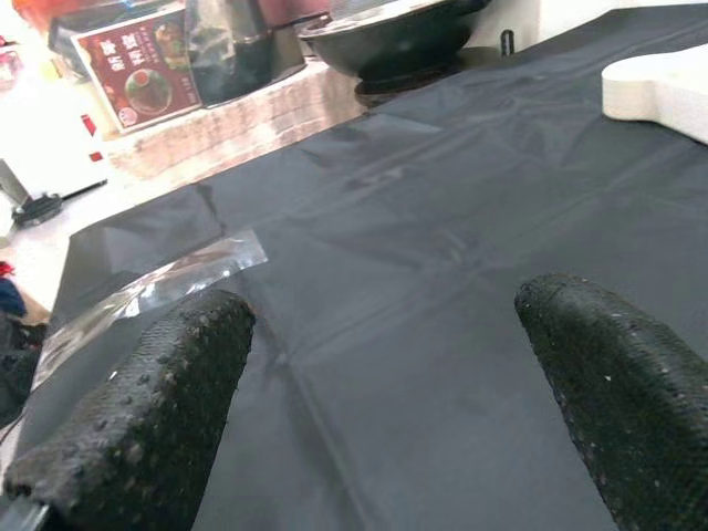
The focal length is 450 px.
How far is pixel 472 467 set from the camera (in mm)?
163

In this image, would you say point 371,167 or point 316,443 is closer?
point 316,443

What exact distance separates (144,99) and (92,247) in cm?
59.2

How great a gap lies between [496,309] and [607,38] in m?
0.53

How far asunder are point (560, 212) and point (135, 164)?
0.87 meters

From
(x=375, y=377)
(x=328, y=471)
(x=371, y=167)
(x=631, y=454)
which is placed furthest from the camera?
(x=371, y=167)

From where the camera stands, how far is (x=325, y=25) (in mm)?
881

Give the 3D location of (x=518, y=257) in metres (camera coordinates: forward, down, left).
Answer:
(0.254, -0.003, -0.092)

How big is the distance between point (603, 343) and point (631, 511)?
2.6 centimetres

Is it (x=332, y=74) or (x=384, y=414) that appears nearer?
(x=384, y=414)

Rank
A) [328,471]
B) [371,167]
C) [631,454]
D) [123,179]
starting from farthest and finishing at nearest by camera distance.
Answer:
[123,179]
[371,167]
[328,471]
[631,454]

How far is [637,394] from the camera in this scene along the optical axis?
63 millimetres

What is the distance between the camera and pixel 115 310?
32.2 centimetres

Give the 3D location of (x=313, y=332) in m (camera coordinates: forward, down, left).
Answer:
(0.246, 0.038, 0.024)

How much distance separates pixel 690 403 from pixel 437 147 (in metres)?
0.38

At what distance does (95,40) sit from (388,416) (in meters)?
0.97

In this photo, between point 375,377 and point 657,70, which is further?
point 657,70

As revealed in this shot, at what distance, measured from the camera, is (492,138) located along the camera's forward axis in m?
0.40

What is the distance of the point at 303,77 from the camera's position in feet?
3.26

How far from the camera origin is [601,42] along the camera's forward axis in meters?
0.57

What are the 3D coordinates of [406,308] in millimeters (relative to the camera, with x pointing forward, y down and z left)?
(243, 24, -27)

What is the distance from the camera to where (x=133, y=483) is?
5.7cm

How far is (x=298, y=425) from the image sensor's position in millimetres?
198
